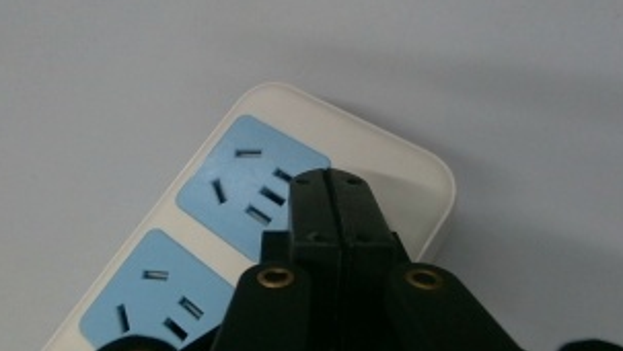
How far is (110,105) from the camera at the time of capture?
7.18 inches

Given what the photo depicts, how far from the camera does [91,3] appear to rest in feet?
0.695

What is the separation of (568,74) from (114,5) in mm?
193

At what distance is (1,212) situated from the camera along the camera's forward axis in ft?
0.562

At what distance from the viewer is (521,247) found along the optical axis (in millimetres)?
130

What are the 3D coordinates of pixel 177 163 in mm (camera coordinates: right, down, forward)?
(-50, -5, 164)

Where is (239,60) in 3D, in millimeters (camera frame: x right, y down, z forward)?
(-29, -46, 178)

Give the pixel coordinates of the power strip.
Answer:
(255,235)

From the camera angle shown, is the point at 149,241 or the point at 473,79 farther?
the point at 473,79

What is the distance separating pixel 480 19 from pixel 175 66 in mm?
119

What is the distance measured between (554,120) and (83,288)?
0.165 metres

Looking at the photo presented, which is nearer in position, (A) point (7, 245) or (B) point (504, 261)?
(B) point (504, 261)

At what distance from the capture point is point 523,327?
12.2 centimetres

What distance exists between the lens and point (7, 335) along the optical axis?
14.9 cm

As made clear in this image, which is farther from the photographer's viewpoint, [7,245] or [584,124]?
[7,245]

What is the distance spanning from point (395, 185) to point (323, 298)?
0.047m

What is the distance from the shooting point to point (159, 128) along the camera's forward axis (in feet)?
0.566

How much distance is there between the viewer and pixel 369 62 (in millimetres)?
165
